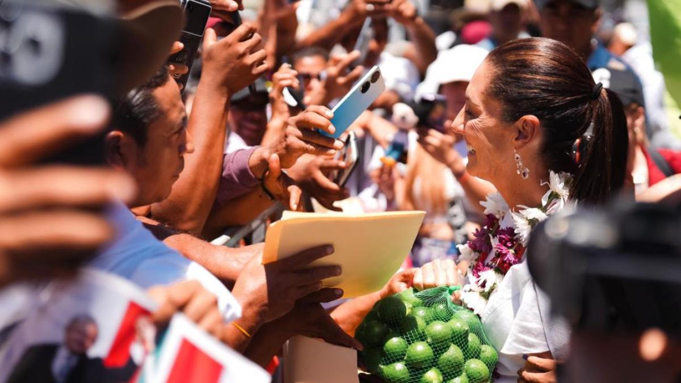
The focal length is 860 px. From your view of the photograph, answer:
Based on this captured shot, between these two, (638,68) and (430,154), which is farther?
(638,68)

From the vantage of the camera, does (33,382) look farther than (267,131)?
No

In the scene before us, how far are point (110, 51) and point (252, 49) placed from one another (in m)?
1.83

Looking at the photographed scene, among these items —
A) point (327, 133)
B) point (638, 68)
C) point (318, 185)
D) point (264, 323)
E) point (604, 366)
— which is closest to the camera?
point (604, 366)

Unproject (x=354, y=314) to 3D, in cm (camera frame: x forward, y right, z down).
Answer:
(272, 5, 39)

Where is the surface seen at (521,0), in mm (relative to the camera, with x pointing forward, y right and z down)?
(5824, 1223, -1290)

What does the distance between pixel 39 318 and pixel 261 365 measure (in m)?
1.12

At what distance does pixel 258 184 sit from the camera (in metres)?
3.13

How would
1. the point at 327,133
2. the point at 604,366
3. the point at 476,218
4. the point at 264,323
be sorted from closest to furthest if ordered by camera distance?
the point at 604,366, the point at 264,323, the point at 327,133, the point at 476,218

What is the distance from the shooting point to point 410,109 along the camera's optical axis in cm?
483

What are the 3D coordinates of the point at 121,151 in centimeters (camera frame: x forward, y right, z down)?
(180, -46, -8)

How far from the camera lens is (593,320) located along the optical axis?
1190mm

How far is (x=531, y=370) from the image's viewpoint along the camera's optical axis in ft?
7.37

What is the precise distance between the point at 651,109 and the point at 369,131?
1820 millimetres

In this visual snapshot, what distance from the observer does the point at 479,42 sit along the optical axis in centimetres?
583

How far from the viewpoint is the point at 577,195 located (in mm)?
2512

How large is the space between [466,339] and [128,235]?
1177mm

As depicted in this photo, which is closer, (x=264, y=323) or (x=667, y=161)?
(x=264, y=323)

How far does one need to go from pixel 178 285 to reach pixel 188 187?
55.4 inches

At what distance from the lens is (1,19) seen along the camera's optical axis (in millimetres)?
1112

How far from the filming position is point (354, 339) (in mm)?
2457

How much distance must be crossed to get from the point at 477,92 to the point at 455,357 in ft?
2.82

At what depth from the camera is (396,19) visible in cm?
540
